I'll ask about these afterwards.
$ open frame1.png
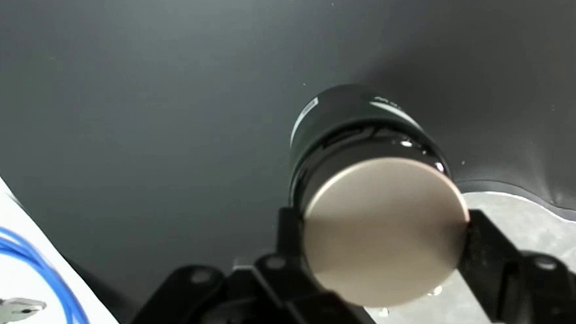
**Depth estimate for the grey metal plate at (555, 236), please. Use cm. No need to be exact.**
34

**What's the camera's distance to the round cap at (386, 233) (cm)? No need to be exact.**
16

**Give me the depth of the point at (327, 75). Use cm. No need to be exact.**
35

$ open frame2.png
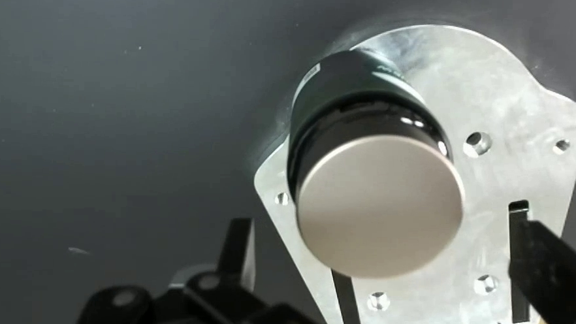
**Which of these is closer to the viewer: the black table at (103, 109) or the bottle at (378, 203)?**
bottle

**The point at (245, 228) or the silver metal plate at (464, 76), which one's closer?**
point at (245, 228)

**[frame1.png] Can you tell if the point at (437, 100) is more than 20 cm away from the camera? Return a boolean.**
True

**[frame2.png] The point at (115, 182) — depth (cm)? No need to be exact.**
31

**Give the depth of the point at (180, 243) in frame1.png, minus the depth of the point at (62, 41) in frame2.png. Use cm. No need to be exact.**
16

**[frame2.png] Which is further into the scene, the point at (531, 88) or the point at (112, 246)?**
point at (112, 246)

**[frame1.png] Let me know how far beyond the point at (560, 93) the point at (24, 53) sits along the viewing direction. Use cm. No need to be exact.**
6

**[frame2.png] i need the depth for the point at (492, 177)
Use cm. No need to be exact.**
27

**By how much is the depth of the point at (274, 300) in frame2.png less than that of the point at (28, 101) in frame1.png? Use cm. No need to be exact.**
6

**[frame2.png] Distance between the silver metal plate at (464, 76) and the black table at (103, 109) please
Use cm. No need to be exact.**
20

